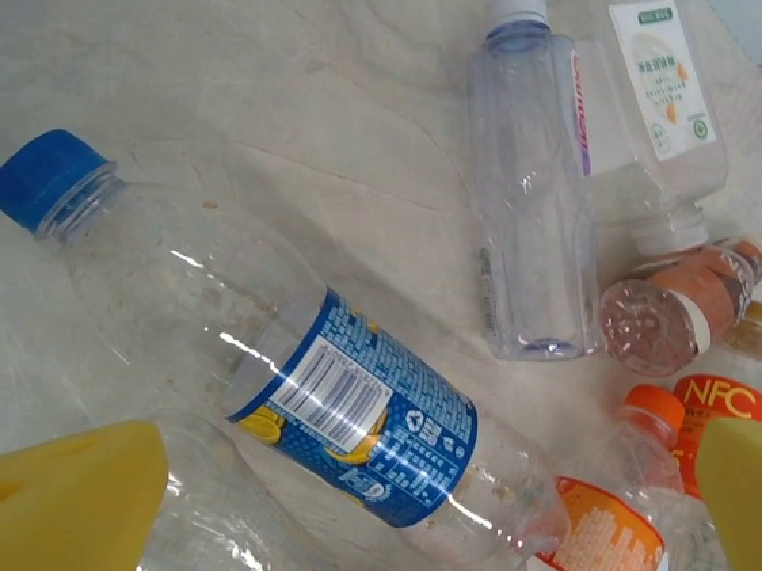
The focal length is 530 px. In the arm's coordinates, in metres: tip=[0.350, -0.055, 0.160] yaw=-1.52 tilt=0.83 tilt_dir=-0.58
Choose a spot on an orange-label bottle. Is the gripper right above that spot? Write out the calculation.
Orange-label bottle: at (709, 395)
Going straight down, the gripper lands at: (279, 407)
Error right in the image ≈ 0.251 m
Error up in the image ≈ -0.011 m (as if seen from straight overhead; perspective puts the point's pixel above the landing spot)
Image right, in the arm's axes = (cos(yaw), sin(yaw)) = (cos(-1.52), sin(-1.52)) = (0.051, -0.999)
Image up, in the arm's axes = (-sin(yaw), cos(yaw)) = (0.999, 0.051)
Move = error right × image right + error up × image up = 0.251 × (0.051, -0.999) + (-0.011) × (0.999, 0.051) = (0.002, -0.251) m
Target = tip + move = (0.350, -0.055) + (0.002, -0.251) = (0.352, -0.306) m
Distance to move = √(0.002² + (-0.251)²) = 0.251 m
Lined up (within 0.02 m)? 0.251 ≥ 0.02, so no
